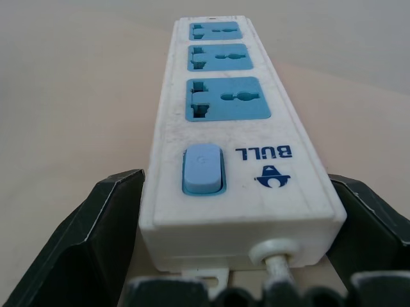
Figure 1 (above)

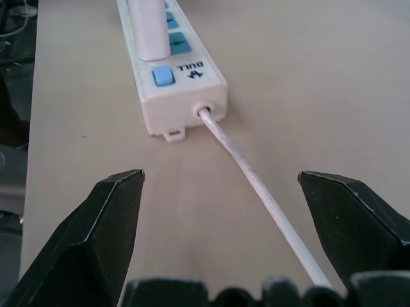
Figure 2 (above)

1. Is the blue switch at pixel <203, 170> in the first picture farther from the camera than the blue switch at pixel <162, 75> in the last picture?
no
